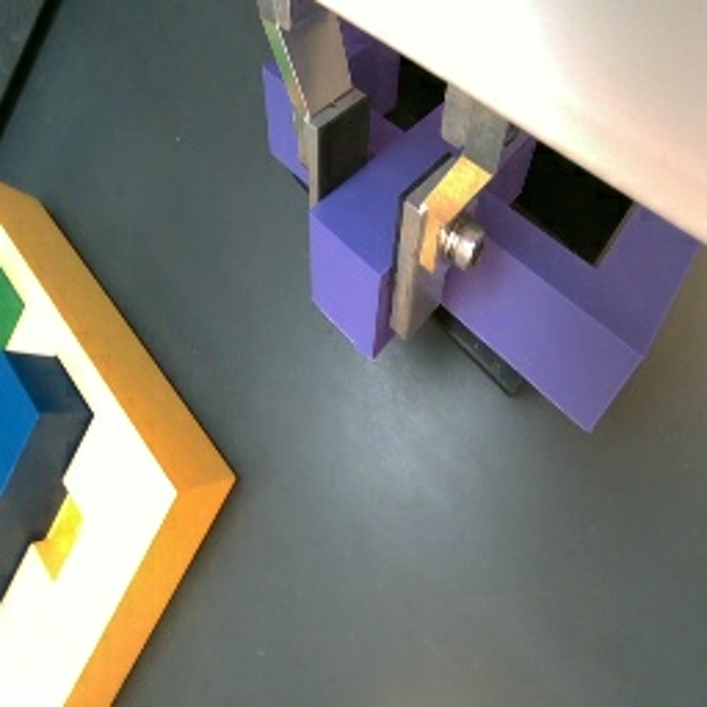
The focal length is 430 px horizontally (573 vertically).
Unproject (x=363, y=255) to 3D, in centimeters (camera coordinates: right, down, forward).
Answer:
(0.6, -2.4, 14.0)

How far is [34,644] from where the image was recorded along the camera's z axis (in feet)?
0.735

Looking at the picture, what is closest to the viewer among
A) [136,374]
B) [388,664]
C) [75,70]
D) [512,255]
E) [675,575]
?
[512,255]

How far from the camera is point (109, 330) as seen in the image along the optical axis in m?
0.261

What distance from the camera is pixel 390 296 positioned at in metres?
0.146

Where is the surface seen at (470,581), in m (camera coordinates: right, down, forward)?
(0.060, 0.081, 0.206)

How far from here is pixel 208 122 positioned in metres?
0.277

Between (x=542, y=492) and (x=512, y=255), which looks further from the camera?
(x=542, y=492)

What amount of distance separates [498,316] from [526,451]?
0.237 ft

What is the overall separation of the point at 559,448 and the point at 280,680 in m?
0.172

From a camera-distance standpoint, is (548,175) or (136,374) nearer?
(548,175)

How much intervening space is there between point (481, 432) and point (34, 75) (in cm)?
38.6

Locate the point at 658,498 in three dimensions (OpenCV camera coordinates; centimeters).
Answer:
(13.5, 4.6, 18.4)

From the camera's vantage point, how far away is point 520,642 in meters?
0.197

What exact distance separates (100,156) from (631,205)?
1.066ft

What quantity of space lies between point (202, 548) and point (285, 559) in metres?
0.055

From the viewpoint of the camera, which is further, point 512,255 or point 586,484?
point 586,484

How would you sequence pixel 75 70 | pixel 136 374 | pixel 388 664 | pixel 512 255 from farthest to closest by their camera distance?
1. pixel 75 70
2. pixel 136 374
3. pixel 388 664
4. pixel 512 255

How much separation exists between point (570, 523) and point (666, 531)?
0.121ft

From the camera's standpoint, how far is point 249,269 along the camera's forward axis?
0.259m

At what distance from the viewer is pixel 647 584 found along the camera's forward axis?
0.600 ft

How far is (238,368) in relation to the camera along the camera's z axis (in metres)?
0.257

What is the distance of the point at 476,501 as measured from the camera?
0.208 metres
